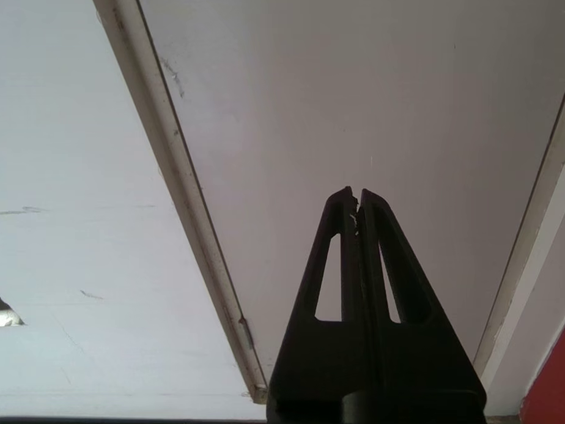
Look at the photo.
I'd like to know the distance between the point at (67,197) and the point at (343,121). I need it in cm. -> 41.7 cm
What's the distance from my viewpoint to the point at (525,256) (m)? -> 0.635 m
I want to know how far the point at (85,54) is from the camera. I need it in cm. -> 46.8 cm
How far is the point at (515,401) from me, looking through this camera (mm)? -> 883 mm
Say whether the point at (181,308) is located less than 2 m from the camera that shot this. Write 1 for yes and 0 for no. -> 1
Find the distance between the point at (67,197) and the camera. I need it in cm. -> 60.9 cm
